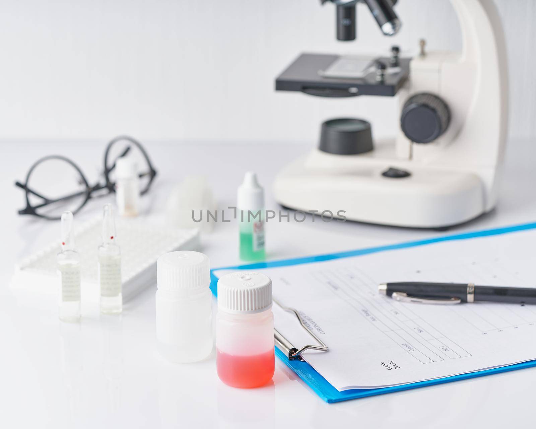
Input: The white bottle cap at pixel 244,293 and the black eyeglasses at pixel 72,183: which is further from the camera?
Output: the black eyeglasses
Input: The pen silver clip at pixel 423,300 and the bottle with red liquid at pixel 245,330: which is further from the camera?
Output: the pen silver clip
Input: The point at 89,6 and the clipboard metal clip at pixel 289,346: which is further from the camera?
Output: the point at 89,6
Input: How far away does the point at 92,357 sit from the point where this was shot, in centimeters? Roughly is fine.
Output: 64cm
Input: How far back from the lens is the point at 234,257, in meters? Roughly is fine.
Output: 0.79m
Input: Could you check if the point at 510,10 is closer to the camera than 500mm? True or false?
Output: false
